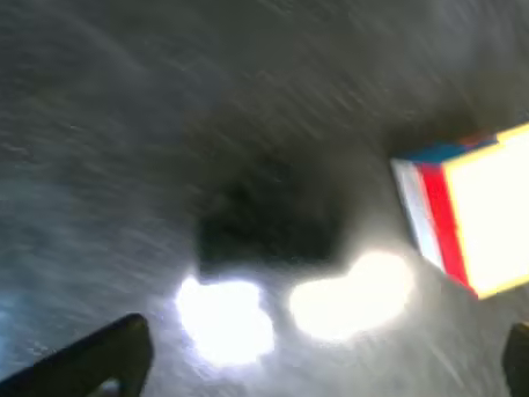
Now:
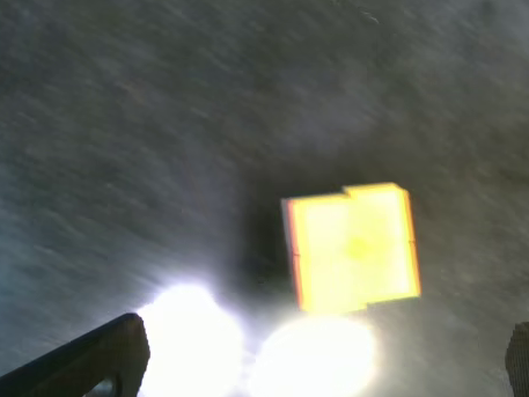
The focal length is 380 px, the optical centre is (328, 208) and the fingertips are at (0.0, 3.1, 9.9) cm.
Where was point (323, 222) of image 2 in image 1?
[478, 184]
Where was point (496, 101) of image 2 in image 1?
out of view
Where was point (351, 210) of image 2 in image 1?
[503, 160]
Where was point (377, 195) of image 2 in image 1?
out of view
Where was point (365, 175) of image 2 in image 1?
[473, 112]
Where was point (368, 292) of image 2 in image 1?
out of view
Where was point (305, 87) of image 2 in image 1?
[385, 19]
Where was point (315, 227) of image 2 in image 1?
[465, 191]
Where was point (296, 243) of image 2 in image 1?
[449, 215]
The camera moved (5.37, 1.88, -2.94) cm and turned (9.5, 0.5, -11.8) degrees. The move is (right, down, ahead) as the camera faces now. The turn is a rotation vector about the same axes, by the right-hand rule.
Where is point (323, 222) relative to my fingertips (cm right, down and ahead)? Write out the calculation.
Same point in image 1: (478, 184)
Lens distortion: small
With the camera's turn undone = (478, 184) rotated by (-9.5, -0.5, 11.8) degrees = (471, 278)
Parallax in x = 471 - 323 = 148 px
Pixels from centre = 471 - 328 = 143 px
Depth = (focal length · move right - pixels from centre · move ahead) / parallax = (380 · 5.37 - 143 · (-2.94)) / 148 = (2040.6 - (-420.42)) / 148 = 2461.02 / 148 = 16.6 cm
Right of the camera = (x - centre x) · depth / focal length = (323 - 328) · 16.6 / 380 = -0.2 cm
Down from the camera = (y - centre y) · depth / focal length = (222 - 208) · 16.6 / 380 = 0.6 cm
Offset = (right, down, depth) - fingertips = (-0.2, 0.6, 16.6) - (0.0, 3.1, 9.9) = (-0.2, -2.5, 6.7) cm
Between the fingers? no
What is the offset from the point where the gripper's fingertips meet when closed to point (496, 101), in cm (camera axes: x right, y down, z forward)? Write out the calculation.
Same point in image 1: out of view, so can't triangulate
Depth by eye ≈ 23.6 cm
Right of the camera = (x - centre x) · depth / focal length = (496 - 328) · 23.6 / 380 = 10.4 cm
Down from the camera = (y - centre y) · depth / focal length = (101 - 208) · 23.6 / 380 = -6.6 cm
Offset = (right, down, depth) - fingertips = (10.4, -6.6, 23.6) - (0.0, 3.1, 9.9) = (10.4, -9.7, 13.7) cm
Between the fingers? no
